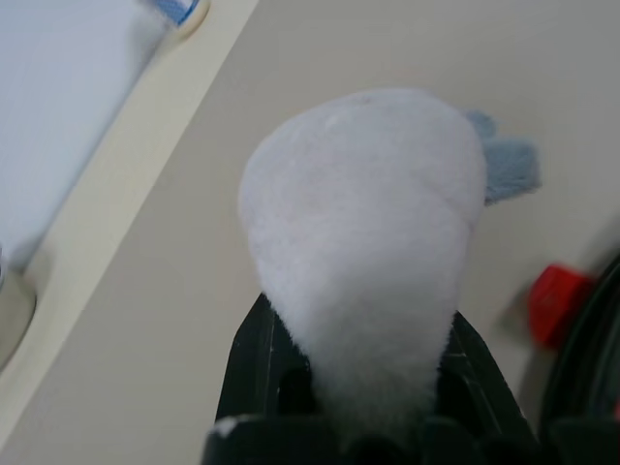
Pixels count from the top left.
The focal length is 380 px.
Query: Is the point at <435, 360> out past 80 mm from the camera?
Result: no
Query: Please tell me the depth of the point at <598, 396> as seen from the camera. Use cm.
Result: Around 10.8 cm.
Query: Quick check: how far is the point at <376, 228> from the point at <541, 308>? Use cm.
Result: The distance is about 9.5 cm.
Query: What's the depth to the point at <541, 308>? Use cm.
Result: 12.5 cm, roughly.
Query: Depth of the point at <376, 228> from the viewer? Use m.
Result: 0.061 m.
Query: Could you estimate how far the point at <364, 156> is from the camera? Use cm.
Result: Estimated at 6.6 cm.
